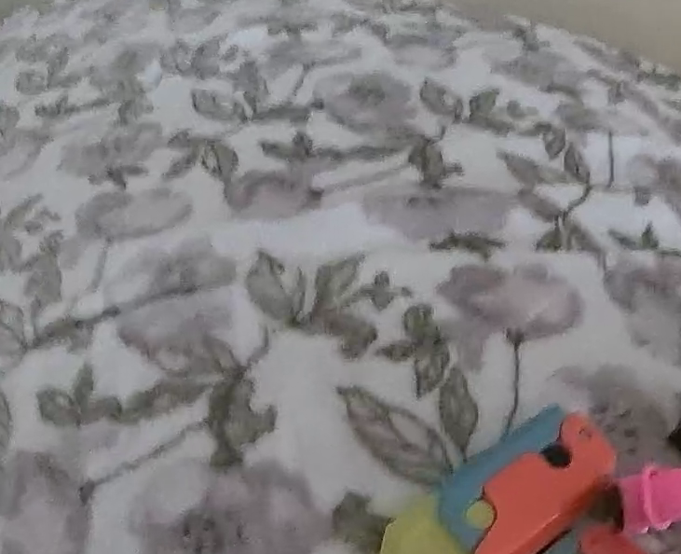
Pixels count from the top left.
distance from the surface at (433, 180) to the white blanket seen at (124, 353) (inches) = 7.3
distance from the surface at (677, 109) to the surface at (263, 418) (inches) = 15.2
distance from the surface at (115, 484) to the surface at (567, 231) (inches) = 9.9
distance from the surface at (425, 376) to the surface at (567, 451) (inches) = 2.7
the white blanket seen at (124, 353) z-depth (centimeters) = 24.8
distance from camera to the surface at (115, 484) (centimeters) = 20.9
